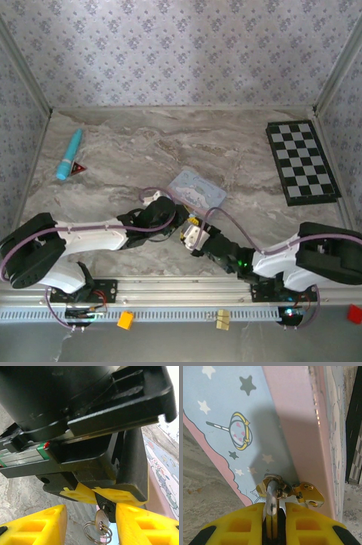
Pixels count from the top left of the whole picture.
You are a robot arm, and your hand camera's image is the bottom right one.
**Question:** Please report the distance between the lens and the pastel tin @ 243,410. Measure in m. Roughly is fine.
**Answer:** approximately 0.06 metres

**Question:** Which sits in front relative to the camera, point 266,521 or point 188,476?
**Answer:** point 266,521

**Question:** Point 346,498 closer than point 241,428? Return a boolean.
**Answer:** false

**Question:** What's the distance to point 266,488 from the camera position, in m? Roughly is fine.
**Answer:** approximately 0.08 metres

